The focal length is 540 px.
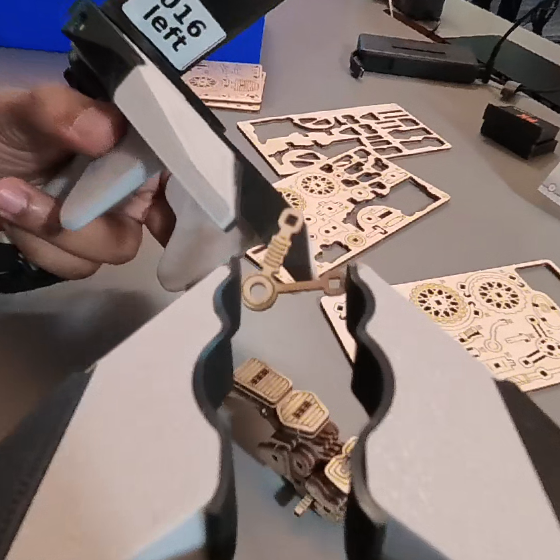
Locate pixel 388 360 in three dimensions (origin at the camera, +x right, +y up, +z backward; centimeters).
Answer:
(2.0, -1.5, -9.6)

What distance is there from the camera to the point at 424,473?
0.073 meters

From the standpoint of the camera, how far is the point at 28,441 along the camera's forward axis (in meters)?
0.080

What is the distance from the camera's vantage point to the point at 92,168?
19.0cm

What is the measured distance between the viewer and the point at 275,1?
0.847ft

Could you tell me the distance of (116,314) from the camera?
0.952 ft

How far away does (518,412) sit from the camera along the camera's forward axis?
0.084 meters

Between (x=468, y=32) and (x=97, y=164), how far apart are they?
0.695 meters

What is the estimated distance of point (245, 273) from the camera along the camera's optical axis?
0.300 m

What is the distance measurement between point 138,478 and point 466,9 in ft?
3.053

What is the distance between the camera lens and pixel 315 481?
7.97 inches

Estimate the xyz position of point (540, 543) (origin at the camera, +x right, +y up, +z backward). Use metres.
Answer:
(0.032, -0.033, -0.064)

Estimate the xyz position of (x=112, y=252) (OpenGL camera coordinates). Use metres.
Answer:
(-0.073, 0.011, -0.239)

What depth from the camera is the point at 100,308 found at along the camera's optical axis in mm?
293
